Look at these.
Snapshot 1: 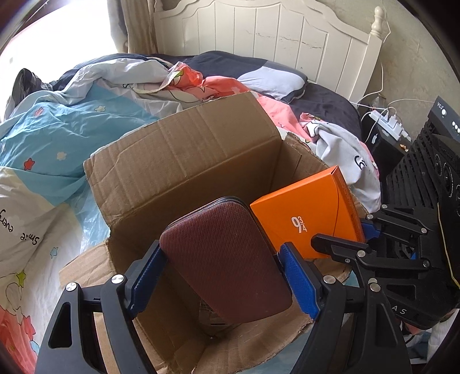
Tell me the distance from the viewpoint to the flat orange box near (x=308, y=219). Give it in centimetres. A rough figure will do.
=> 14 centimeters
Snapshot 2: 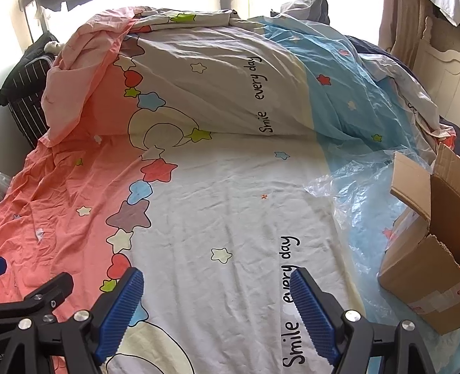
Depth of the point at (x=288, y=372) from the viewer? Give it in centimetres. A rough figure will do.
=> 21 centimeters
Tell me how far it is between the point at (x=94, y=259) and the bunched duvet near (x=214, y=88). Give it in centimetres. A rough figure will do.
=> 43 centimeters
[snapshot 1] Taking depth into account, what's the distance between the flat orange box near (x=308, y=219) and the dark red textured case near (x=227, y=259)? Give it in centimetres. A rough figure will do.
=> 8 centimeters
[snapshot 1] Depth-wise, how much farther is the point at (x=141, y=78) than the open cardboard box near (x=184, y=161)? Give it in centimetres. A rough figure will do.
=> 19 centimeters
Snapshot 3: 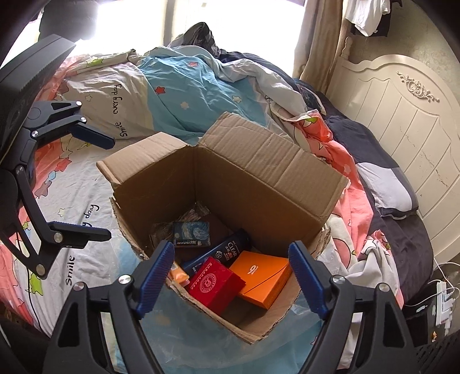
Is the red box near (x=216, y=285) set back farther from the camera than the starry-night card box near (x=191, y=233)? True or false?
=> false
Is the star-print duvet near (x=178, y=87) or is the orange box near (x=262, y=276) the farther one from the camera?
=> the star-print duvet
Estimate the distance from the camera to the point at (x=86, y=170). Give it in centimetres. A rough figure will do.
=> 40 centimeters
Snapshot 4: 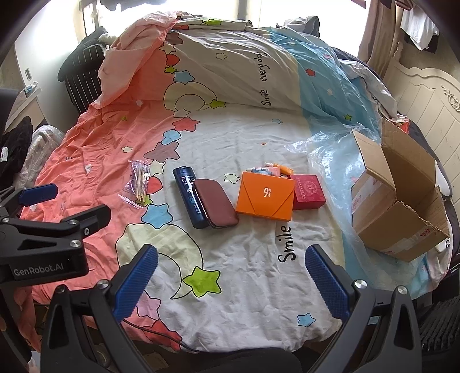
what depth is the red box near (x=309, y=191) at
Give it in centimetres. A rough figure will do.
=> 33 centimeters
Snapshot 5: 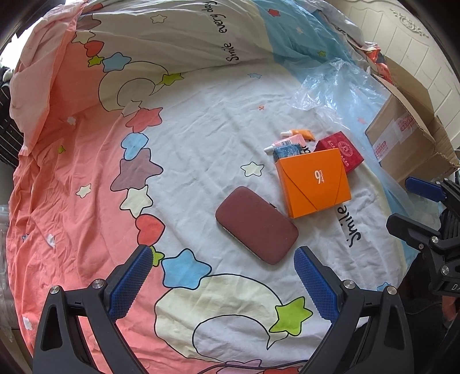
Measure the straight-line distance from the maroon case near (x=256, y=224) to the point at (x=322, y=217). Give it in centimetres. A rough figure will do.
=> 10 centimeters
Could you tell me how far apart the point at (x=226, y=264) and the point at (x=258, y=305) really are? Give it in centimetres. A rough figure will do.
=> 7 centimeters
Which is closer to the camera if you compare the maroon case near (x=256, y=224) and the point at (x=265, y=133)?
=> the maroon case near (x=256, y=224)
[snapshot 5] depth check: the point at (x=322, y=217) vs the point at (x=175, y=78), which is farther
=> the point at (x=175, y=78)
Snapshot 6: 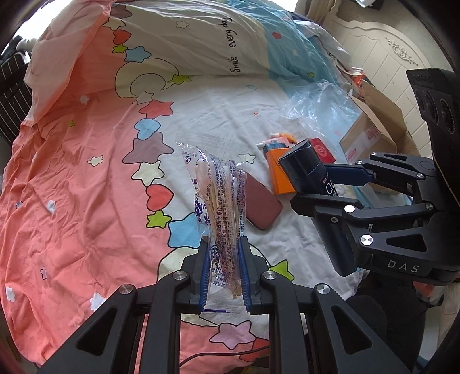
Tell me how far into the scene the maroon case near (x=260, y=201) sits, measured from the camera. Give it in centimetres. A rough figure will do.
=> 28 centimeters
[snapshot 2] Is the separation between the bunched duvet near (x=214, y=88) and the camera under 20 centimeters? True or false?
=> false
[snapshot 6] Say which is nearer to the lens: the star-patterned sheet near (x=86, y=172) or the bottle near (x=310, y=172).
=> the bottle
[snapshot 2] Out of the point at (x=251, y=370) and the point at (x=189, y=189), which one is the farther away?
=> the point at (x=189, y=189)
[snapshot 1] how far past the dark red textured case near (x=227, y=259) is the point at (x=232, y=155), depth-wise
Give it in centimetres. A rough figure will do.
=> 10 centimeters
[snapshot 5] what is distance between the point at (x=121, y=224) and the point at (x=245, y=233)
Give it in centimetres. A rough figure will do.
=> 18 centimeters
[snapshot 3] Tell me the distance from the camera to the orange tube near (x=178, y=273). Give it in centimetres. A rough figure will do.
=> 24 centimeters
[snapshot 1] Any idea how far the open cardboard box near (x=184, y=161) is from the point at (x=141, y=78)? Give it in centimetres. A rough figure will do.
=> 40 centimeters
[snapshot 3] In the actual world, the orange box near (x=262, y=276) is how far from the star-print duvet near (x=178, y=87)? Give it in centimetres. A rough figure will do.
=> 52 centimeters
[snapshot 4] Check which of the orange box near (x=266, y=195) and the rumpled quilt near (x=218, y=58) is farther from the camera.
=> the rumpled quilt
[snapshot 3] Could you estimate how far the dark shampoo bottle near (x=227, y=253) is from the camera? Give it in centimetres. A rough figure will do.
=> 29 centimeters
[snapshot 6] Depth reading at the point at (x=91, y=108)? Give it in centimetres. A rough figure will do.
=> 32 centimeters
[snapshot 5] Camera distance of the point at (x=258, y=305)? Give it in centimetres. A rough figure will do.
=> 19 centimeters
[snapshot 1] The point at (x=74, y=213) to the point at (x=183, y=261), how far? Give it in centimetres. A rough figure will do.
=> 42 centimeters
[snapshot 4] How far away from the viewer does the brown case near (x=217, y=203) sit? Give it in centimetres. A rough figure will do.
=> 31 centimeters
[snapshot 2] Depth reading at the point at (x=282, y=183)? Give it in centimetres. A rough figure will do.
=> 43 centimeters
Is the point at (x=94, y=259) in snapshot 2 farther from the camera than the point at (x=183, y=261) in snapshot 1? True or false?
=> true
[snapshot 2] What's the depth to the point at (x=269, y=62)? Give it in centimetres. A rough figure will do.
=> 45 centimeters
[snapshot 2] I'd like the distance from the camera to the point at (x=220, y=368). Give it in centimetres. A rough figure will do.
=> 21 centimeters
